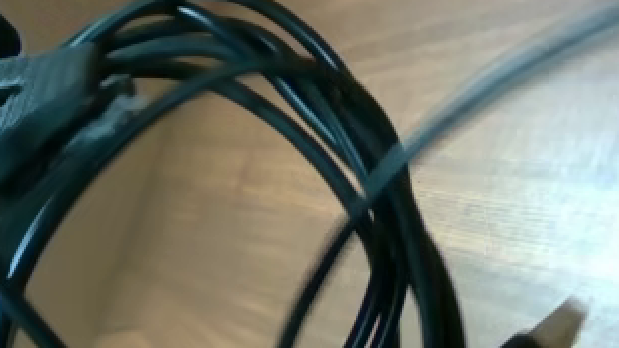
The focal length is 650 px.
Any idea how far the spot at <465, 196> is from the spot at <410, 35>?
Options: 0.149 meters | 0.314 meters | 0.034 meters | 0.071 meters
0.149 meters
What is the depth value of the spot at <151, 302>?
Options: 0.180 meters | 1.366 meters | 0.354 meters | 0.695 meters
0.695 meters
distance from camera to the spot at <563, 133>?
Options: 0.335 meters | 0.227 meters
0.335 meters
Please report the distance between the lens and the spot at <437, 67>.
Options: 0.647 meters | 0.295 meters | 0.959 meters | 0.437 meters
0.437 meters
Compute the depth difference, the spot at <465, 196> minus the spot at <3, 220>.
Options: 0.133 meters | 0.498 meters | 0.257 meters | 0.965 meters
0.257 meters
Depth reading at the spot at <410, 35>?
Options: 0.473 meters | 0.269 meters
0.473 meters
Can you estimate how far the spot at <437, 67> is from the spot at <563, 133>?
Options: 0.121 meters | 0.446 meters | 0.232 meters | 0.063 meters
0.121 meters
